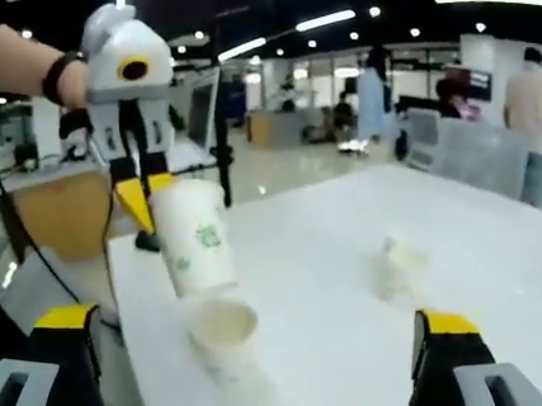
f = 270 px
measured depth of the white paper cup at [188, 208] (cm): 20.1
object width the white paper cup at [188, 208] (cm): 5.3
